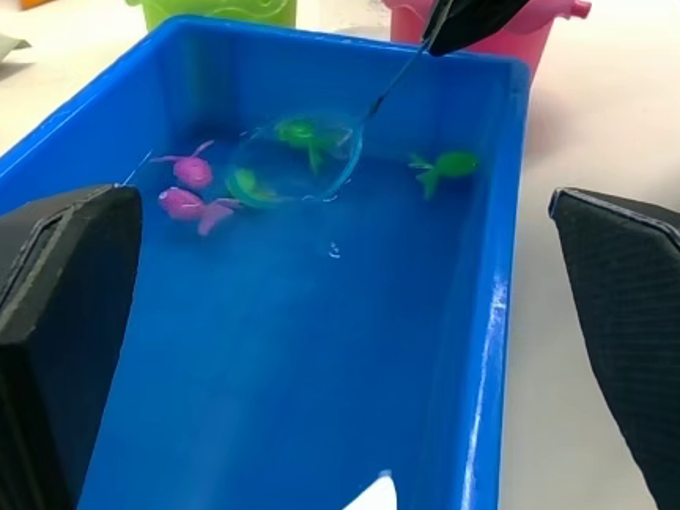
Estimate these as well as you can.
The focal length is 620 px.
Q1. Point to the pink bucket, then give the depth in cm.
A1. 406,0, 35 cm

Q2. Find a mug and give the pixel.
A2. Not in the image

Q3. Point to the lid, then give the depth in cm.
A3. Not in frame

